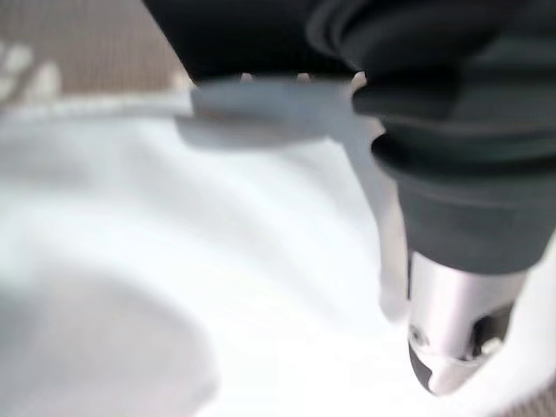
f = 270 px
Operator: in the picture how much farther away the spot at pixel (446, 343) is than the spot at pixel (499, 43)
Robot: About 3.6 inches further away.
Operator: How far off is the spot at pixel (434, 64) from whoever took this picture?
Robot: Around 4.2 inches.
Operator: Between the spot at pixel (449, 301) and the spot at pixel (508, 30), which is nearer the lens?
Robot: The spot at pixel (508, 30) is closest.
Operator: Give me the depth of the spot at pixel (429, 62).
Robot: It's roughly 4.3 inches from the lens.
Operator: Guess how far the spot at pixel (442, 332) is from the lens.
Robot: The spot at pixel (442, 332) sits about 7.0 inches away.
